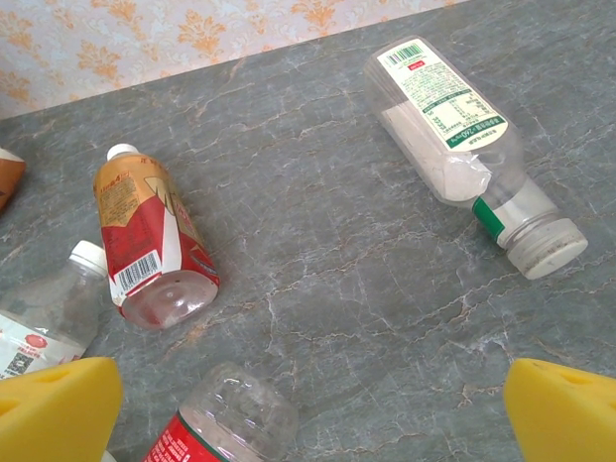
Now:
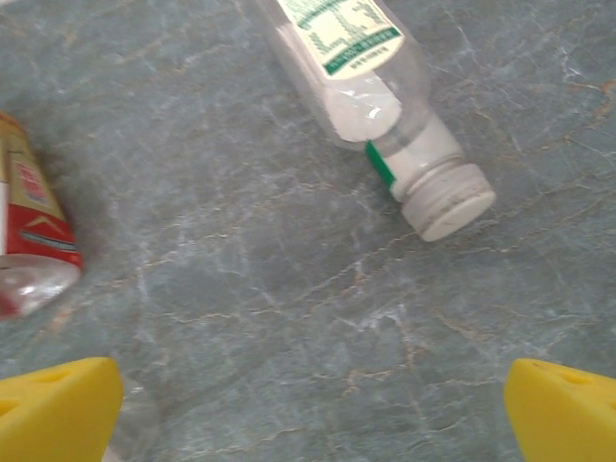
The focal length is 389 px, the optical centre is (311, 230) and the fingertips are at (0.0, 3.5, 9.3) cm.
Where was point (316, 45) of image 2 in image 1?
[439, 126]
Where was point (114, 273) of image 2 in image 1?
[245, 296]
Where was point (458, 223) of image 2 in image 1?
[557, 264]
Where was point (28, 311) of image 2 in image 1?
[168, 324]
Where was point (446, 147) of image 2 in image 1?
[544, 205]
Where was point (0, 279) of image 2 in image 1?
[162, 292]
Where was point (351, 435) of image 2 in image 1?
[468, 441]
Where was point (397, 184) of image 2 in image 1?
[504, 232]
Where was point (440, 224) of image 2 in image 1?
[544, 263]
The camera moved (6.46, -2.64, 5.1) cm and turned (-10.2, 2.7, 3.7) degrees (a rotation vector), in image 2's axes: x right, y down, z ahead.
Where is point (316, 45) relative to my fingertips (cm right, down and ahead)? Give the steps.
Match in image 1: (439, 126)
Lens distortion: small
With the camera's turn undone = (439, 126) rotated by (10.2, -2.7, -3.7) degrees = (417, 41)
Shift in x = 417 - 316 = 101 px
Pixels from centre = 417 - 311 = 106 px
Depth = (focal length * move right - pixels from centre * move ahead) / shift = (389 * 6.46 - 106 * 5.1) / 101 = (2512.94 - 540.6) / 101 = 1972.34 / 101 = 19.5 cm
Right of the camera = (x - centre x) * depth / focal length = (316 - 311) * 19.5 / 389 = 0.3 cm
Down from the camera = (y - centre y) * depth / focal length = (45 - 230) * 19.5 / 389 = -9.3 cm
From the fingertips = (right, down, depth) - fingertips = (0.3, -9.3, 19.5) - (0.0, 3.5, 9.3) = (0.3, -12.8, 10.2) cm
Between the fingers? no
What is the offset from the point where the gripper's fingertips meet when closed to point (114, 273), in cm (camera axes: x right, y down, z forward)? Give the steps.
Match in image 1: (245, 296)
Lens distortion: small
With the camera's turn undone = (245, 296) rotated by (10.2, -2.7, -3.7) degrees = (229, 231)
Shift in x = 229 - 114 = 115 px
Pixels from centre = 229 - 311 = -82 px
Depth = (focal length * move right - pixels from centre * move ahead) / shift = (389 * 6.46 - (-82) * 5.1) / 115 = (2512.94 - (-418.2)) / 115 = 2931.14 / 115 = 25.5 cm
Right of the camera = (x - centre x) * depth / focal length = (114 - 311) * 25.5 / 389 = -12.9 cm
Down from the camera = (y - centre y) * depth / focal length = (273 - 230) * 25.5 / 389 = 2.8 cm
From the fingertips = (right, down, depth) - fingertips = (-12.9, 2.8, 25.5) - (0.0, 3.5, 9.3) = (-12.9, -0.7, 16.2) cm
Between the fingers? no
